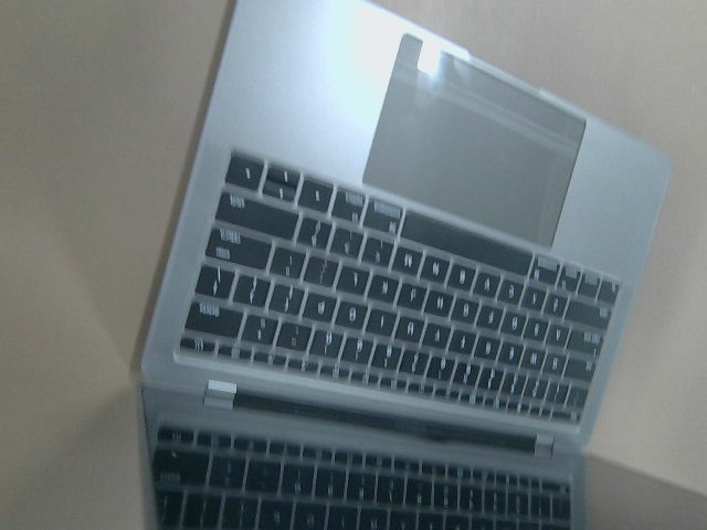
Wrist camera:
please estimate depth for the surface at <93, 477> 25.8 centimetres
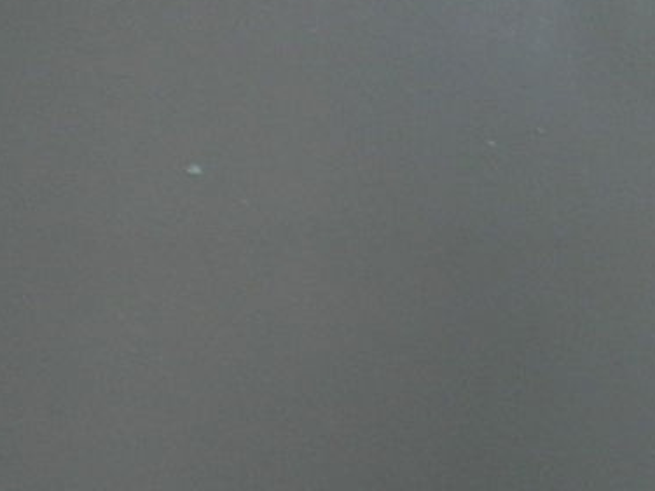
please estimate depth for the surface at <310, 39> 31.2 centimetres
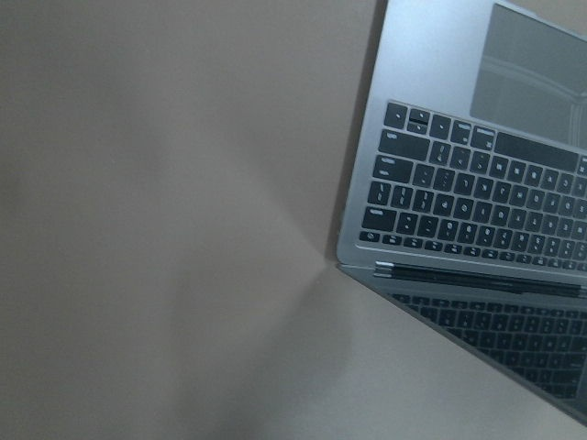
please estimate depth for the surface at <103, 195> 25.4 centimetres
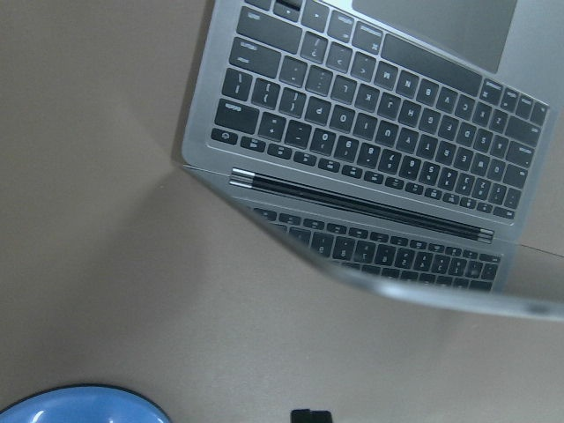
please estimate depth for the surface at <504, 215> 35.4 centimetres
